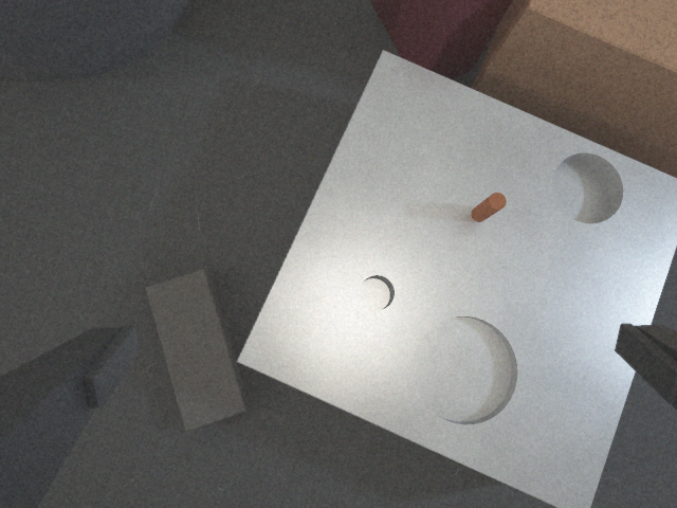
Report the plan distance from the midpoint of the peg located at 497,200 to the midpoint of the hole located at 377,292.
6.1 centimeters.
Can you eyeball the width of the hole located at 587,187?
3.5 centimeters.
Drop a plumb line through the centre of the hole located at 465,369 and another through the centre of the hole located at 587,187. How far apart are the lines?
10.6 centimeters.
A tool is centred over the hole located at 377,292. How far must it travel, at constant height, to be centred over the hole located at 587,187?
11.4 centimeters.
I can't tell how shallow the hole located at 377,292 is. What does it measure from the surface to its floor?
1.4 centimeters.
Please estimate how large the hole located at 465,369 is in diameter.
4.8 centimeters.
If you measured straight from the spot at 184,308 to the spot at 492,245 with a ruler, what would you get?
16.4 centimeters.
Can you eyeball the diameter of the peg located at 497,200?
0.8 centimeters.
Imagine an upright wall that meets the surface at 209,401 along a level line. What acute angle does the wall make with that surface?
90°.
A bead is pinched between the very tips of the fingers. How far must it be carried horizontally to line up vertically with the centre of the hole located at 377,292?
2.4 centimeters.
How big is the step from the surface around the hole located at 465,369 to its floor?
0.7 centimeters.
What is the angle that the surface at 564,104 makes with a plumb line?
0°.
